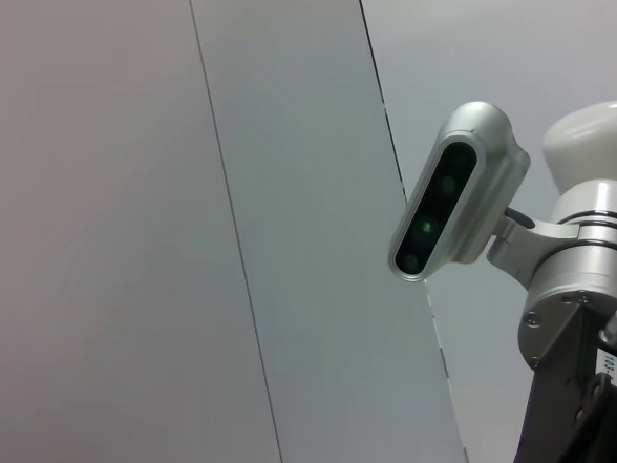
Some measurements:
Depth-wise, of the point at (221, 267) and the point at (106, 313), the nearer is the point at (106, 313).
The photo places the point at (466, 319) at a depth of 915 mm.
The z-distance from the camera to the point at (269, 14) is 792 mm.
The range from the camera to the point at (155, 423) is 528 mm.
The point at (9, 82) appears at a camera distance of 496 mm.
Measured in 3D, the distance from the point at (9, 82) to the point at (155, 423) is 295 mm.
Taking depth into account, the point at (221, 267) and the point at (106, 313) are 142 mm apart.
